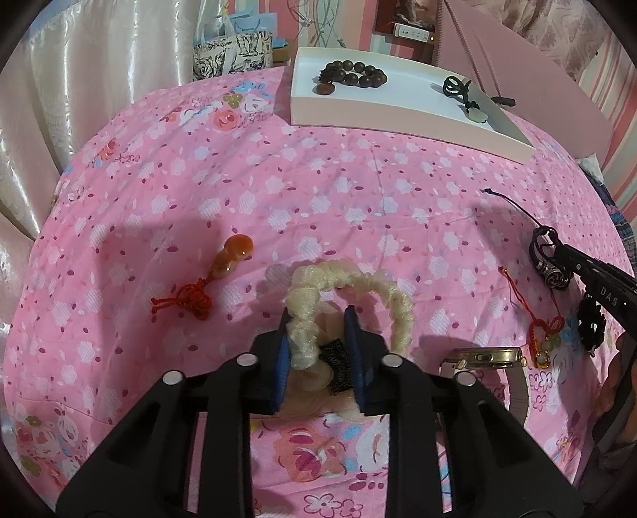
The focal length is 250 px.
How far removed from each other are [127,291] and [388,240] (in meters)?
0.180

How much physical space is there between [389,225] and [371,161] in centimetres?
7.1

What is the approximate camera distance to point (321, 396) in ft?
0.343

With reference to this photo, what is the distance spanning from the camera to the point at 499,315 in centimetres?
13.5

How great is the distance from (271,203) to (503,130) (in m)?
0.374

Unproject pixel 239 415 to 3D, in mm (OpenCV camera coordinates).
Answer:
(-20, 42, 51)

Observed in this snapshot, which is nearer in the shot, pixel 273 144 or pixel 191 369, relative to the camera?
pixel 191 369

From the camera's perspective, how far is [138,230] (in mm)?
146

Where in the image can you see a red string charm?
(542, 335)

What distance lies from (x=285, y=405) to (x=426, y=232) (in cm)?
14.6

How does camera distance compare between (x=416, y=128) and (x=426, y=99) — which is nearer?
(x=416, y=128)

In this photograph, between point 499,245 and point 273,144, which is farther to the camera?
point 273,144

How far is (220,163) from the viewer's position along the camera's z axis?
18.6 centimetres

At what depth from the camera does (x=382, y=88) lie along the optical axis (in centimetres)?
29.7

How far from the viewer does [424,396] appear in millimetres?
57

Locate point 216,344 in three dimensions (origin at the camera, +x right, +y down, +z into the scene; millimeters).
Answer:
(-55, 49, 120)

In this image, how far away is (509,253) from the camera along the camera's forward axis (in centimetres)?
16.3

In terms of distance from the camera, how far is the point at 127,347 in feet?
0.353

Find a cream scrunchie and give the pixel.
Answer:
[350, 288]
